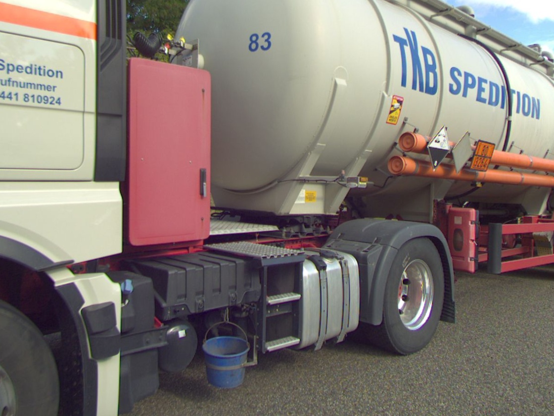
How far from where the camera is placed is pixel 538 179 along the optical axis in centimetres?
660

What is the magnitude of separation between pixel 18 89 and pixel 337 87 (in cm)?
246

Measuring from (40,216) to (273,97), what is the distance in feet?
7.09

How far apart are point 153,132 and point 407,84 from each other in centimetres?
260

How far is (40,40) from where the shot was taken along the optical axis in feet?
6.83

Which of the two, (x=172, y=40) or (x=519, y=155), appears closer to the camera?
(x=172, y=40)

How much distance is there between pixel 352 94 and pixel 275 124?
0.70 metres

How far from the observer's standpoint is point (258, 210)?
4.41m

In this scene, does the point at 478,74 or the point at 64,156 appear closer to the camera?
the point at 64,156

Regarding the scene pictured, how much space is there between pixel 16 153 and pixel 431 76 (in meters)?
3.88

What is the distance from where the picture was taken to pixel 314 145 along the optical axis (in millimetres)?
4036

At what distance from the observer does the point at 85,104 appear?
227 centimetres

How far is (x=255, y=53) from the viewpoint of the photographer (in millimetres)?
3846

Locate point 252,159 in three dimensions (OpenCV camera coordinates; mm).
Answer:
(-207, -390, 4083)

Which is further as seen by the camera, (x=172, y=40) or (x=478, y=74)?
(x=478, y=74)

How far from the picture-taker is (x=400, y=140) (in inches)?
179

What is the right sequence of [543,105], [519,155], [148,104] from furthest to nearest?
[543,105] → [519,155] → [148,104]

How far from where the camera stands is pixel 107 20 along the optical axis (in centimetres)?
236

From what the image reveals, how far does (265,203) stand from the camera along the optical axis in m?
4.45

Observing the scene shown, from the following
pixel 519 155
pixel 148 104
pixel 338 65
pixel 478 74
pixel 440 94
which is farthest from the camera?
pixel 519 155

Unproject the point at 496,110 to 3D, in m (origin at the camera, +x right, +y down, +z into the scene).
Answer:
(2.52, -1.09, 5.80)

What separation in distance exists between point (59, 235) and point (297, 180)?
6.50ft

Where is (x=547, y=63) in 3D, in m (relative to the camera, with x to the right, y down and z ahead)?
(4.58, -2.36, 8.58)
